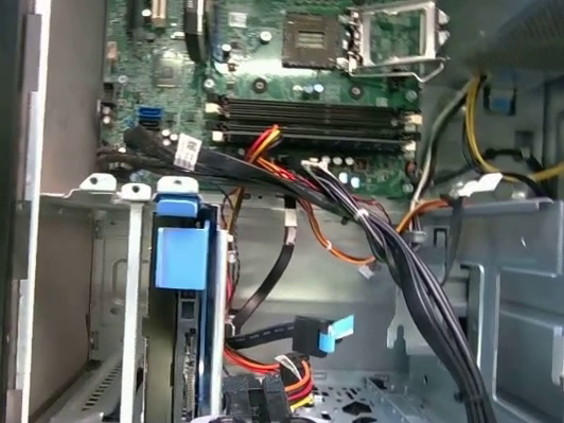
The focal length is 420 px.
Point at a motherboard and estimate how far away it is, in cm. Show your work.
Pixel: (224, 52)
Edge pixels: (105, 60), (421, 82)
Apparent size = √((421 − 105)² + (82 − 60)²) = 317 px
Actual size ≈ 24.3 cm
Depth = focal length × actual size ÷ apparent size = 420 × 24.3 ÷ 317 = 32.2 cm
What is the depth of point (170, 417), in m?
0.183
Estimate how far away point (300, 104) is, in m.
0.317
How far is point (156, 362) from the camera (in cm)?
18.4
